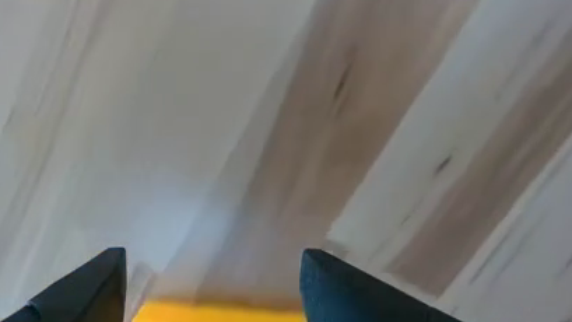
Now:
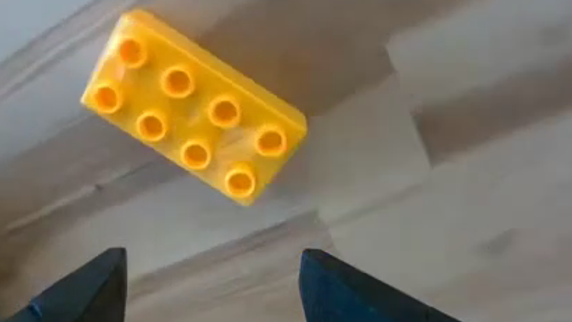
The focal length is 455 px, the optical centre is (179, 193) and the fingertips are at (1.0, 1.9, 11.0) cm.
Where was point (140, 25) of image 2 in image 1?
out of view
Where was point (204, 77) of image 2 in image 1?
out of view
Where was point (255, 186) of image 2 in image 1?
out of view
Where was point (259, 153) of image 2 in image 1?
out of view
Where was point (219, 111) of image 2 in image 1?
out of view
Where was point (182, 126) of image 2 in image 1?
out of view
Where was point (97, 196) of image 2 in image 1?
out of view
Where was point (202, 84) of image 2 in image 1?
out of view
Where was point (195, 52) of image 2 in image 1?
[193, 320]
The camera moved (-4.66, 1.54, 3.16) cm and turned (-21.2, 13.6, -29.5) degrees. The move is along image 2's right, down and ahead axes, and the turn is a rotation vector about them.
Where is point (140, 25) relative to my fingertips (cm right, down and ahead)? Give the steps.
Same point in image 1: out of view, so can't triangulate
Estimated depth ≈ 13.0 cm
Right of the camera = (x - centre x) · depth / focal length = (140 - 179) · 13.0 / 455 = -1.1 cm
Down from the camera = (y - centre y) · depth / focal length = (25 - 193) · 13.0 / 455 = -4.8 cm
Offset = (right, down, depth) - fingertips = (-1.1, -4.8, 13.0) - (1.0, 1.9, 11.0) = (-2.1, -6.7, 2.0) cm
Would closing now pinch that exact spot? no
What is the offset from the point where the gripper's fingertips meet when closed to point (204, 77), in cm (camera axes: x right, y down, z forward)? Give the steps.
Same point in image 1: out of view, so can't triangulate
Estimated depth ≈ 13.2 cm
Right of the camera = (x - centre x) · depth / focal length = (204 - 179) · 13.2 / 455 = 0.7 cm
Down from the camera = (y - centre y) · depth / focal length = (77 - 193) · 13.2 / 455 = -3.4 cm
Offset = (right, down, depth) - fingertips = (0.7, -3.4, 13.2) - (1.0, 1.9, 11.0) = (-0.3, -5.3, 2.2) cm
Would closing now pinch that exact spot? no
